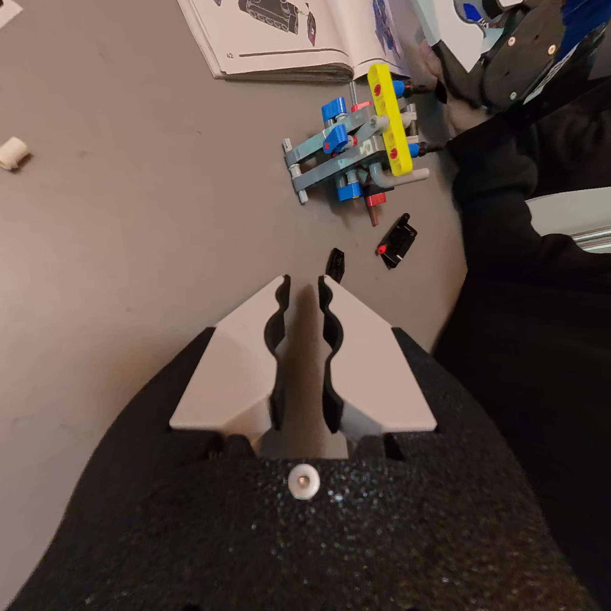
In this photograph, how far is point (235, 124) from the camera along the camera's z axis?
0.144m

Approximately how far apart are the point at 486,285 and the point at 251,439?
351 mm

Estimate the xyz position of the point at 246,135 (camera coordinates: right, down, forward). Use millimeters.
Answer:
(-34, -98, 147)

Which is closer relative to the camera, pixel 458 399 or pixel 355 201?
pixel 458 399

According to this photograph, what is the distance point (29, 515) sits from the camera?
0.082 m

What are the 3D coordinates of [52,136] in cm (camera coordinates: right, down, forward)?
(-9.3, -6.2, 9.4)

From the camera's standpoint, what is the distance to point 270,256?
0.150 meters

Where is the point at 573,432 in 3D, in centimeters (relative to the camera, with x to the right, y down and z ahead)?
(19.6, 9.3, 18.7)

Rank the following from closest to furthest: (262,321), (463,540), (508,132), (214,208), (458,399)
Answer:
(463,540) < (458,399) < (262,321) < (214,208) < (508,132)

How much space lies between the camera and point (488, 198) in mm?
322

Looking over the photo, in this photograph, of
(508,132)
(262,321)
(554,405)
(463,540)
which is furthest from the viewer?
(508,132)

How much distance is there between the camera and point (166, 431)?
62 millimetres

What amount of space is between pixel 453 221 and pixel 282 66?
27.5 cm

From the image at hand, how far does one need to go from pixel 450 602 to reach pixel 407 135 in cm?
18.8

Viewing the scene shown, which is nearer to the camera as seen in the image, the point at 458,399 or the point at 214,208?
the point at 458,399

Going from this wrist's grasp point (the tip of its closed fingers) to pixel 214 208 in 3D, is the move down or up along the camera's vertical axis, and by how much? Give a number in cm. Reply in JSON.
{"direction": "up", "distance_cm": 3.5}

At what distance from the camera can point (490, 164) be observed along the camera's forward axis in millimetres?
305

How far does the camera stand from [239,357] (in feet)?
0.274

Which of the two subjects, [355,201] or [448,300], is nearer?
[355,201]

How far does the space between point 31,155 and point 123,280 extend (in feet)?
0.165

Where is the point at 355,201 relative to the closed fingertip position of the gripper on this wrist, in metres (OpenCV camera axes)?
(0.040, -0.069, 0.054)

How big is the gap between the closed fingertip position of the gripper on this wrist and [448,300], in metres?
0.227

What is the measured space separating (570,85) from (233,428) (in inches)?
13.22

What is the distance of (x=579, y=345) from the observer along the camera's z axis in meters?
0.220

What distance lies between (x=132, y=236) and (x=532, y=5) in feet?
1.208

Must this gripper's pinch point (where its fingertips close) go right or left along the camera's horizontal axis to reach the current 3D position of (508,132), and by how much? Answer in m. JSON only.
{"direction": "right", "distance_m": 0.225}

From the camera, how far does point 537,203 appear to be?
311.1cm
